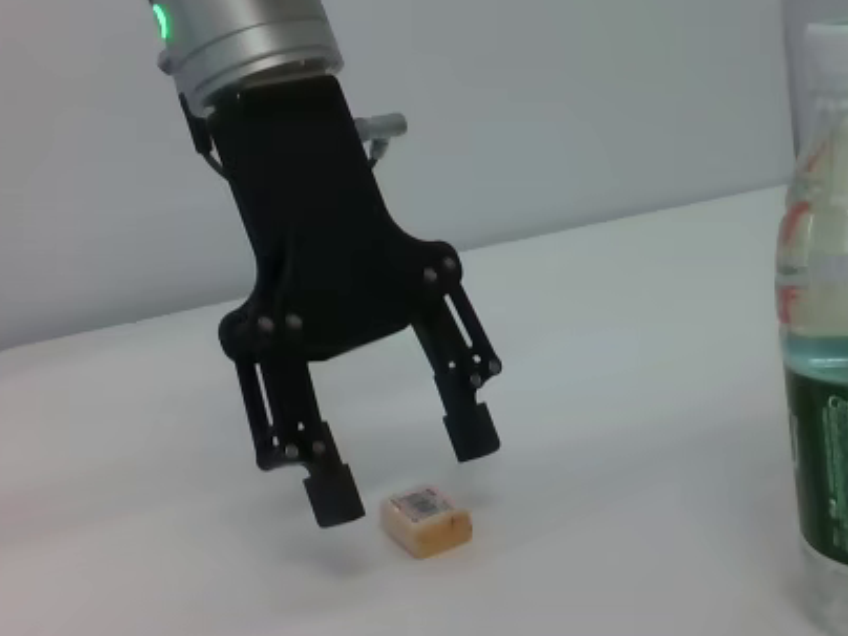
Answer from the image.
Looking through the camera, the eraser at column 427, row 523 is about 45.0 cm away.
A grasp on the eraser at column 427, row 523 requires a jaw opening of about 2.8 cm.
